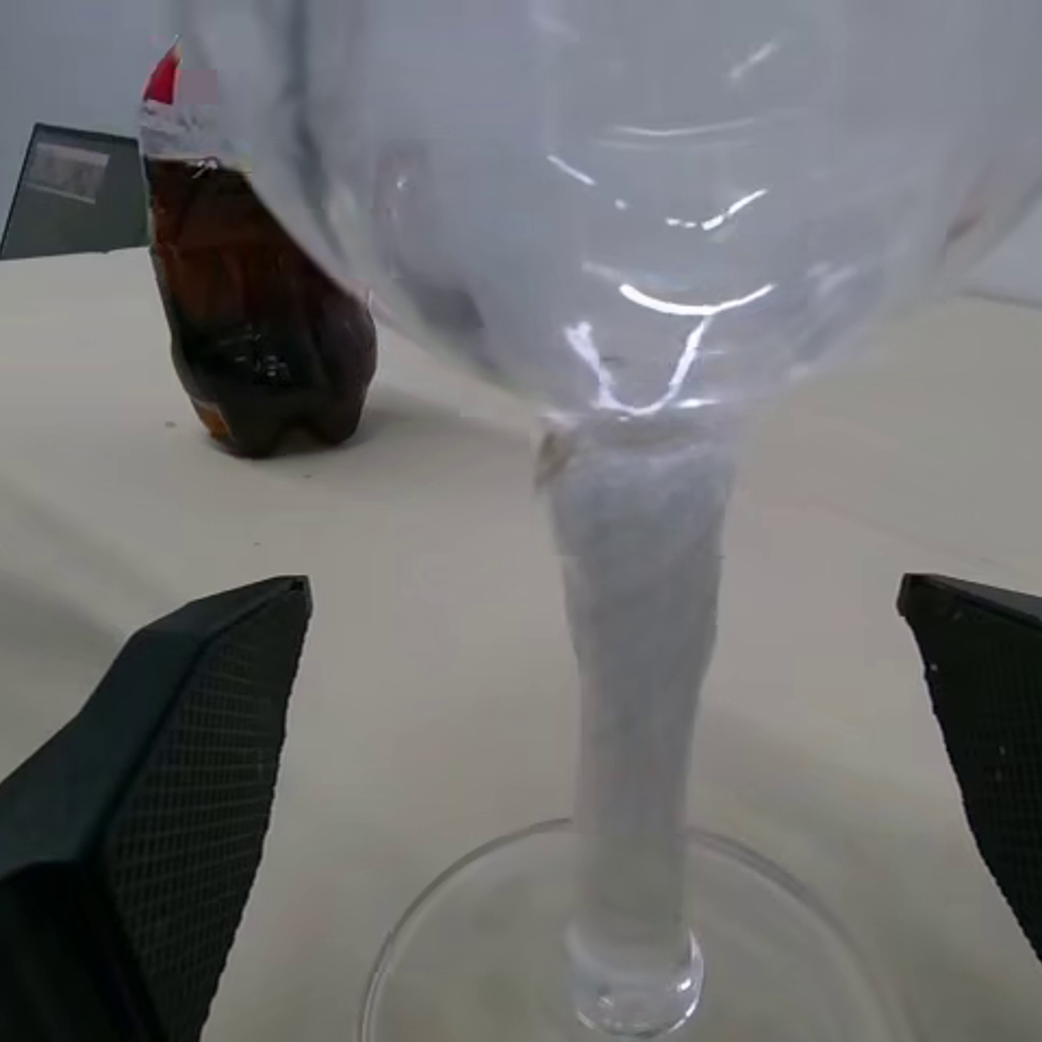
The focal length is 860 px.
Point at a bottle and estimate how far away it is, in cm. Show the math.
Position in the image: (272, 337)
Endpoints: (141, 146), (335, 444)
Size in pixels = √((335 − 141)² + (444 − 146)²) = 356 px
True size ≈ 11.3 cm
Distance = focal length × true size ÷ size in pixels = 860 × 11.3 ÷ 356 = 27.3 cm
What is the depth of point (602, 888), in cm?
11.0
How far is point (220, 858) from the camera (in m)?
0.07
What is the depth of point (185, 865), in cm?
6.6
